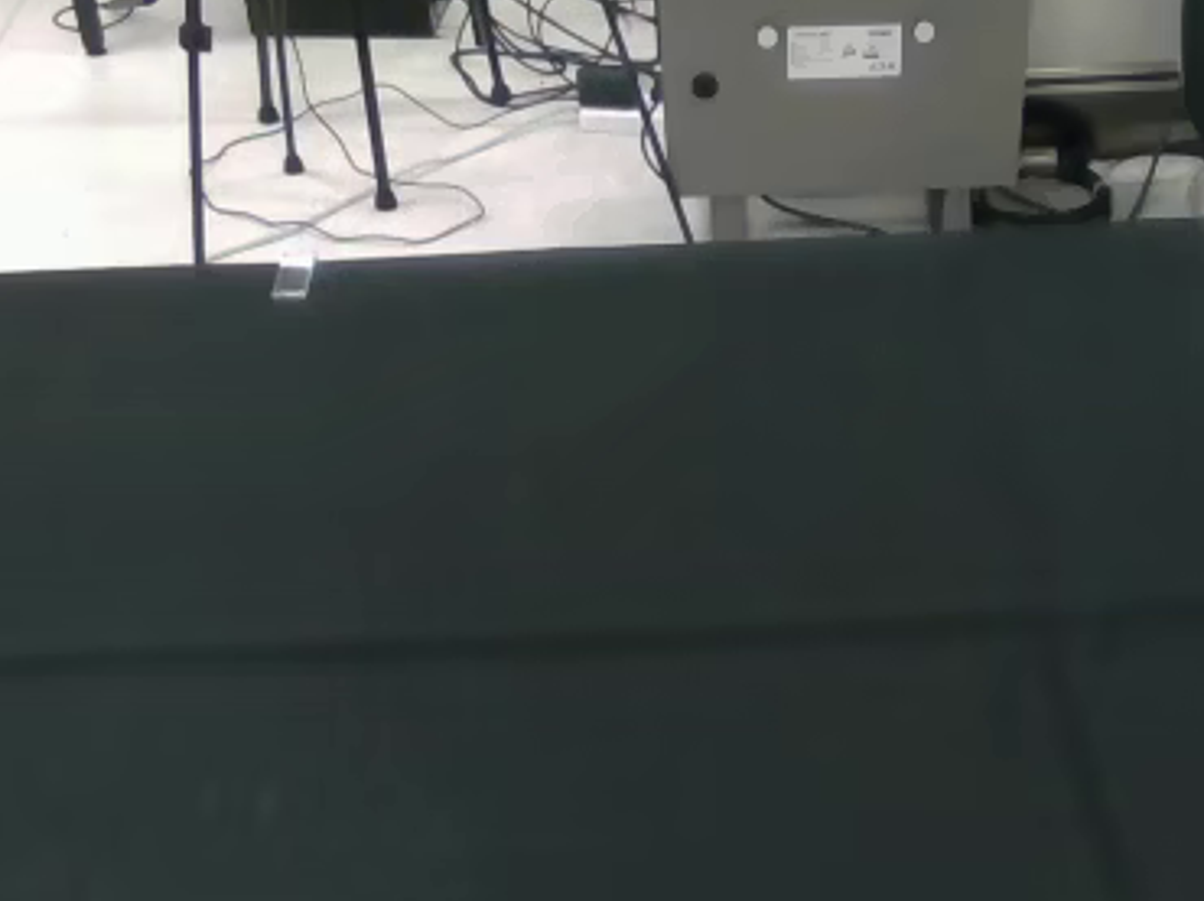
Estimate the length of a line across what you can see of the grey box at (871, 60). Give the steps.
True size ≈ 42.4 cm
Opposite edges: (662, 60), (1026, 60)
Size in pixels = 1026 - 662 = 364 px
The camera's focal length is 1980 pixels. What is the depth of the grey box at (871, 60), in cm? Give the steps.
Distance from the camera = focal length · true size / size in pixels = 1980 · 42.4 / 364 = 230.6 cm
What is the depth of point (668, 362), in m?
0.98
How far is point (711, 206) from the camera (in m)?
2.48
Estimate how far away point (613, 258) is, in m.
1.06
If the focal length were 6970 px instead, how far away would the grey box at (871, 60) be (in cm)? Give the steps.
Distance from the camera = focal length · true size / size in pixels = 6970 · 42.4 / 364 = 811.9 cm
